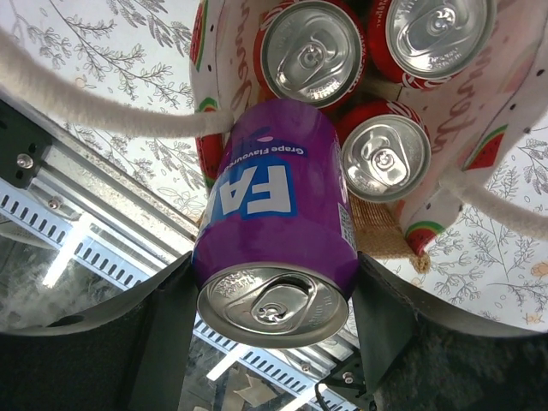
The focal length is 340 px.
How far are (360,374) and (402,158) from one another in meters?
0.337

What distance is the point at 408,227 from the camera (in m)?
0.207

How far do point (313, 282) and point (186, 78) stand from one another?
0.830ft

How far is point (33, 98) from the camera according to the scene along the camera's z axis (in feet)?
0.288

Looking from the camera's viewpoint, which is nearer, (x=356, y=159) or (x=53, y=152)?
(x=356, y=159)

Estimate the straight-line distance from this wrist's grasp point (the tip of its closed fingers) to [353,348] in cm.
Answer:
32.2

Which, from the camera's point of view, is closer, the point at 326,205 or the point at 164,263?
the point at 326,205

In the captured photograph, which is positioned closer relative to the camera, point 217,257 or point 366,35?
point 217,257

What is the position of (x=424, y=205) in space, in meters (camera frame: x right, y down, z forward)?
(0.089, -0.002, 0.203)

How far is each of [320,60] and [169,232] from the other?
0.254 meters

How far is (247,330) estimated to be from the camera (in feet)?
0.422

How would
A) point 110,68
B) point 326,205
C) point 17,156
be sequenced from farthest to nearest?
1. point 17,156
2. point 110,68
3. point 326,205

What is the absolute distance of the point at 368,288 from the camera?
0.110m

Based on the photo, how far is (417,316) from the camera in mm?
76

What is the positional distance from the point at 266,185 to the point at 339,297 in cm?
4.6

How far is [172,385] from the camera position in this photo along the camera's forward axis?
4.10 inches

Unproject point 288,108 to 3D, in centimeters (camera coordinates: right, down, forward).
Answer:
(0.5, -5.0, 16.6)

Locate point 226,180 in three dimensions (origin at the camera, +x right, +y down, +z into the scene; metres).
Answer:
(-0.020, -0.012, 0.135)

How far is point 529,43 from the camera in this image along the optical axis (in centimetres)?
17.3

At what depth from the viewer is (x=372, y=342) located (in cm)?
10.5

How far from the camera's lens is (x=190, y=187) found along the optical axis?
340 mm

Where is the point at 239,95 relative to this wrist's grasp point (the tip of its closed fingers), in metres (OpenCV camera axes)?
(-0.021, -0.083, 0.039)

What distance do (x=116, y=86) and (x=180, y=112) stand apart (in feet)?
0.203

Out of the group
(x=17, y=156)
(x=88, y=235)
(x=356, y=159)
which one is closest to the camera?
(x=356, y=159)

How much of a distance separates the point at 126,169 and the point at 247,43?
20.8cm

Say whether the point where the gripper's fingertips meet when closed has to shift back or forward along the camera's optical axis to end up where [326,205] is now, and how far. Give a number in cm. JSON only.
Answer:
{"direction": "back", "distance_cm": 2.8}

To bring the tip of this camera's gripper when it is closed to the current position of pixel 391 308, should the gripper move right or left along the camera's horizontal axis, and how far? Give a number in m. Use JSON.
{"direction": "right", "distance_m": 0.031}
